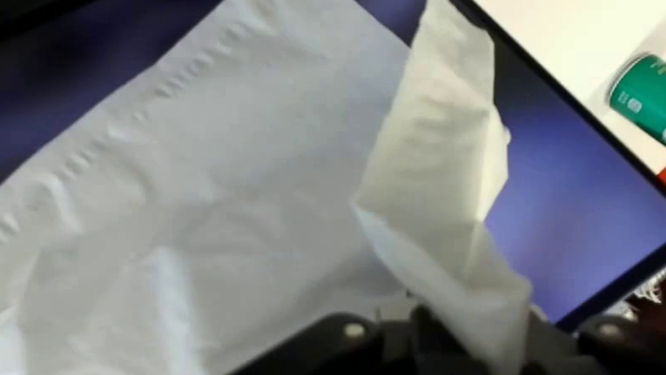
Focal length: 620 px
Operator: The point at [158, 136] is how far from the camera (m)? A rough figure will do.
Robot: 0.23 metres.
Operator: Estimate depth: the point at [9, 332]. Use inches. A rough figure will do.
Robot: 7 inches.
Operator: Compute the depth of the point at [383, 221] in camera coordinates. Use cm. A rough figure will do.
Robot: 15 centimetres.
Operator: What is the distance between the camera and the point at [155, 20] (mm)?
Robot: 259 millimetres.
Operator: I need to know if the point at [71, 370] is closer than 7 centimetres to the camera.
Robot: No.
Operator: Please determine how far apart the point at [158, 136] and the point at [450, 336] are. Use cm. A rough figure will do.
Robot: 15 centimetres.
